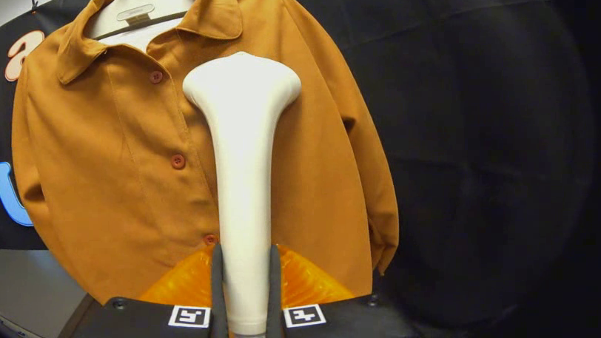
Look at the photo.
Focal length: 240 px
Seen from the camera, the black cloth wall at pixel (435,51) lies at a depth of 45.0 centimetres.
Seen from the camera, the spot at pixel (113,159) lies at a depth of 18.5 centimetres.
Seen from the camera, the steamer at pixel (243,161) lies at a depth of 15.2 centimetres.
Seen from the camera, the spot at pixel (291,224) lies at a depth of 25.0 centimetres.
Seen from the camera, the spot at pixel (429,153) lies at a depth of 58.7 centimetres.
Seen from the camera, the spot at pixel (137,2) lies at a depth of 17.9 centimetres.
